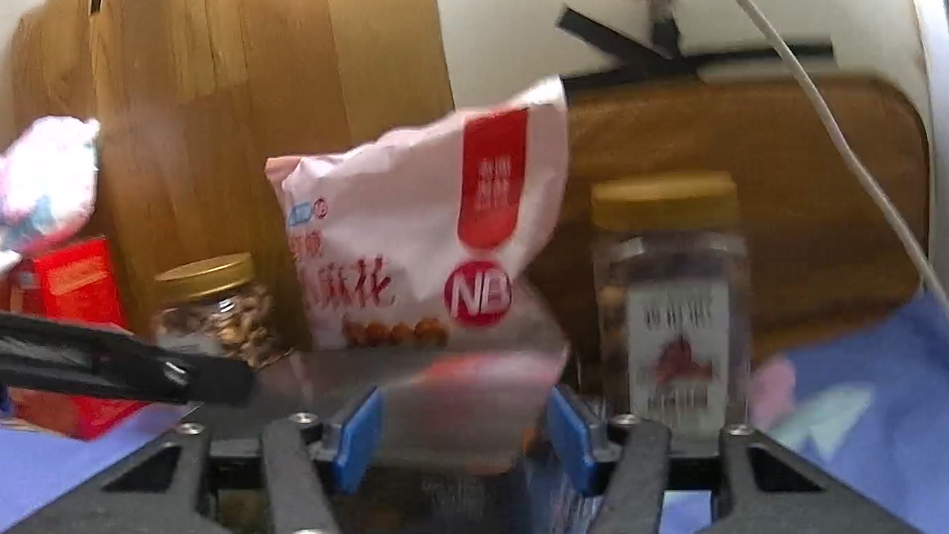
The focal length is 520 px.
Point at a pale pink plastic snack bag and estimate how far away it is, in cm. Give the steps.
Position in the image: (413, 232)
Opposite edges: (413, 129), (474, 343)
Size in the image = sqrt((474 - 413)^2 + (343 - 129)^2) = 223 px
True size ≈ 14.9 cm
Depth = focal length * true size / size in the image = 520 * 14.9 / 223 = 34.7 cm
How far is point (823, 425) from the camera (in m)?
0.244
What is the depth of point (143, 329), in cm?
50.2
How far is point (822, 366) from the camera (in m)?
0.306
